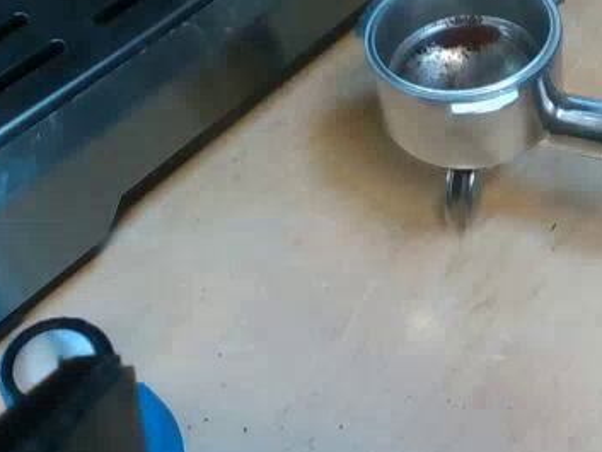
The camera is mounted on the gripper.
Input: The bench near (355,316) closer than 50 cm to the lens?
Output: yes
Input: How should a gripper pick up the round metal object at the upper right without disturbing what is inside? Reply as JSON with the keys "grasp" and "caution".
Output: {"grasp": "hold it by the handle on its right side", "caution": "keep it level so the residue inside does not spill"}
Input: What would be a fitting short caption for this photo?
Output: Used portafilter beside an espresso machine
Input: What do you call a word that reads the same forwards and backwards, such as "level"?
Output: It is called a palindrome.
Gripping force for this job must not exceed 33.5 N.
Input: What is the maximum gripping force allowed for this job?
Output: The gripping force must not exceed 33.5 N.
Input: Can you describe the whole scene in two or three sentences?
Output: A metal portafilter with brown residue in its basket rests on a light wood-coloured surface at the upper right. At the upper left is the dark, shiny edge of a machine with a slotted top. Dark specks are scattered over the surface, and part of a blue and black object shows at the lower left.
